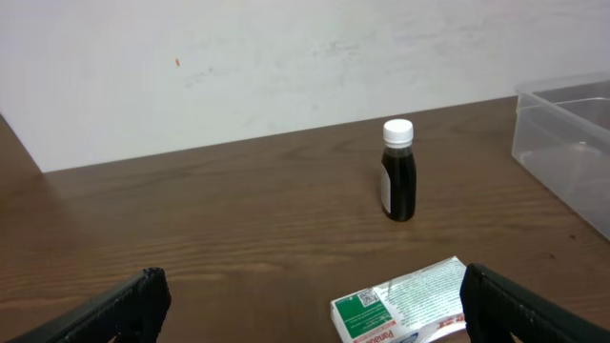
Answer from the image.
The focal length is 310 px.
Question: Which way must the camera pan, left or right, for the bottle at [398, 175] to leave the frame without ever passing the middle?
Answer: left

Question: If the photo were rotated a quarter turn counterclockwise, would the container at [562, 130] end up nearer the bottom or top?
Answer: top

